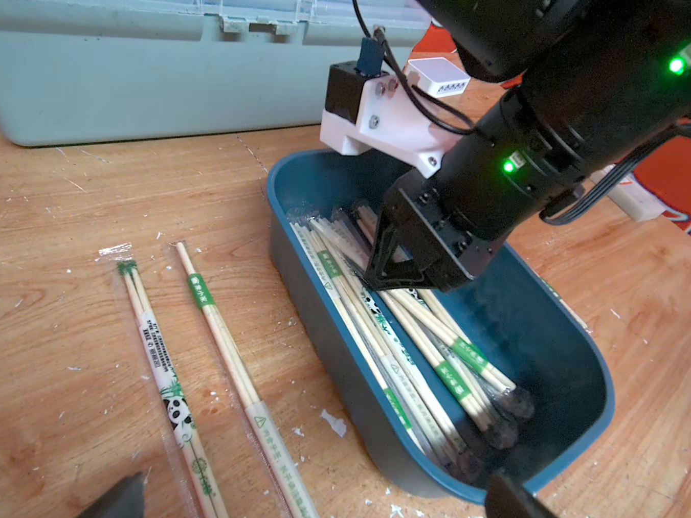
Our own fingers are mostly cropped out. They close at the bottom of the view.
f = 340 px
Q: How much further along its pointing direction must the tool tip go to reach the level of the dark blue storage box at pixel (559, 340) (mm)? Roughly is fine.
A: I'd say 139 mm.
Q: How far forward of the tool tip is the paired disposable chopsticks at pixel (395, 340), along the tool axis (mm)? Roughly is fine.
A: Looks like 153 mm.
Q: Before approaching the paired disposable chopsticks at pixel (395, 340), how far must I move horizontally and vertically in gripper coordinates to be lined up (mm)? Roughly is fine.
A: Aligning the claw with the paired disposable chopsticks at pixel (395, 340) in the gripper frame takes 63 mm right and 55 mm down.
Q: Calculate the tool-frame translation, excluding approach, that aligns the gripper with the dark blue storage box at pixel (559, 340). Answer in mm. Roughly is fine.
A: The in-plane displacement from the gripper axis to the dark blue storage box at pixel (559, 340) amounts to 174 mm right and 46 mm down.
